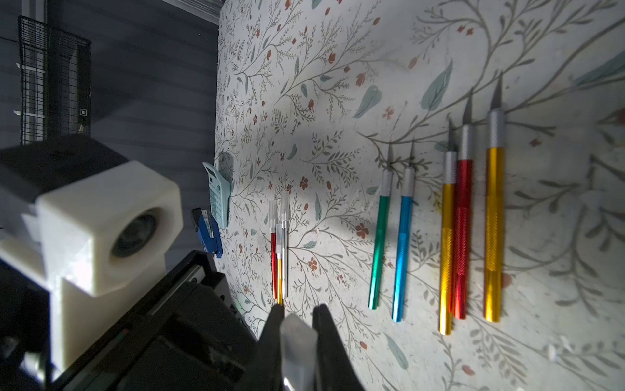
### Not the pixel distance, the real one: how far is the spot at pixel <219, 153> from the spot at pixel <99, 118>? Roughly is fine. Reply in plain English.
I get 29 cm.

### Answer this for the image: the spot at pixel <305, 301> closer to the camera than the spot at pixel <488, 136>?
no

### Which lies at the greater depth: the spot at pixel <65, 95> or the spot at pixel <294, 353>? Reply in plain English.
The farther one is the spot at pixel <65, 95>.

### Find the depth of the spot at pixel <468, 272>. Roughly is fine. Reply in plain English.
Around 14 cm.

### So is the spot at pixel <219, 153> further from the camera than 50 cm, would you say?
yes

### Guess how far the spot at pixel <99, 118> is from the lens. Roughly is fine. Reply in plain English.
It's 54 cm away.

